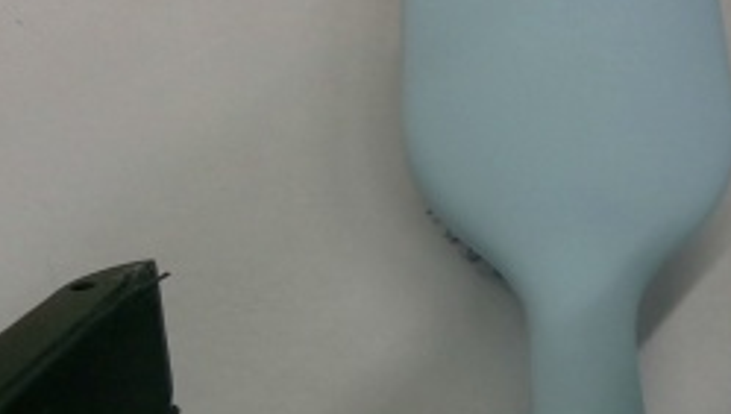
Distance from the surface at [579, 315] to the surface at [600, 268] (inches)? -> Roughly 0.4 inches in a straight line.
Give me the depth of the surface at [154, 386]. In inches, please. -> Looks like 3.4 inches.
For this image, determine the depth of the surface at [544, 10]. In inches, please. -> I'd estimate 5.7 inches.
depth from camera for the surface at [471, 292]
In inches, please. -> 6.1 inches from the camera.
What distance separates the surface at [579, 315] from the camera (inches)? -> The surface at [579, 315] sits about 4.8 inches away.
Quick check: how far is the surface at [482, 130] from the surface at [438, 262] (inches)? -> roughly 1.5 inches
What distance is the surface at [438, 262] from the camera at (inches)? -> Somewhere near 6.2 inches.
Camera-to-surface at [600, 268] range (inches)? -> Roughly 4.9 inches.
